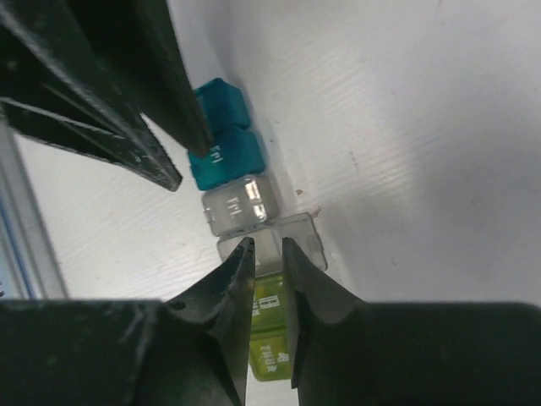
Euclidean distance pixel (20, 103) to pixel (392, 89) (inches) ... 6.8
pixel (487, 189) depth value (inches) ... 6.2
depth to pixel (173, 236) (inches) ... 9.3
